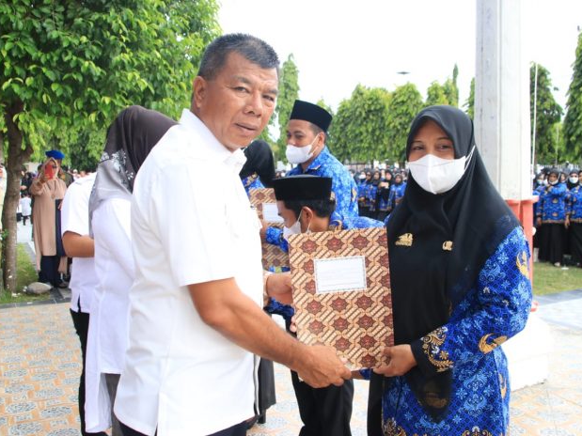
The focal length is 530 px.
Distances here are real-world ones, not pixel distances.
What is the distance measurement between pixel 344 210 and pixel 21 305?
6.44m

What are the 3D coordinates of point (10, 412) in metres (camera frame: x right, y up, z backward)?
(-2.26, -1.57, -4.29)

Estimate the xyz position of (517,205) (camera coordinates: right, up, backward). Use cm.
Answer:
(188, 11, -433)

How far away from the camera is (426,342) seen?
1.90 meters

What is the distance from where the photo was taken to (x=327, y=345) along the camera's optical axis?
6.20ft

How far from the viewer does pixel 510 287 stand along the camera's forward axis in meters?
1.86

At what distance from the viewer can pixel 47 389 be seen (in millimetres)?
4793

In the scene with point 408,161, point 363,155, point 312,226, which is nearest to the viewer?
point 408,161

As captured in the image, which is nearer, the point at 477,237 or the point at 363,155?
the point at 477,237

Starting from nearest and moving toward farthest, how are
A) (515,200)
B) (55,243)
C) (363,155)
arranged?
(515,200) < (55,243) < (363,155)

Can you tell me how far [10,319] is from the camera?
716cm

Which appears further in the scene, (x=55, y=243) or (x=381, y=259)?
(x=55, y=243)

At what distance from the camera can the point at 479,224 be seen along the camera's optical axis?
1932 mm

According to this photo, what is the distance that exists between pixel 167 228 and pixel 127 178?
3.38ft

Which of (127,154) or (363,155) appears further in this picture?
(363,155)

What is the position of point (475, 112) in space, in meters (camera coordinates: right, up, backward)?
(1.54, 0.89, -4.38)

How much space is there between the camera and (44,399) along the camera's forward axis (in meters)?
4.56

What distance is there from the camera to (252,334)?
1584 mm

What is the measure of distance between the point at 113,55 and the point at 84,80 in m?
0.55

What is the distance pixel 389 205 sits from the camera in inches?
642

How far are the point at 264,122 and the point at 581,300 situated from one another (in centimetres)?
798

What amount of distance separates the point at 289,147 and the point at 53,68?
15.2 feet

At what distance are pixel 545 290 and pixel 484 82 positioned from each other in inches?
230
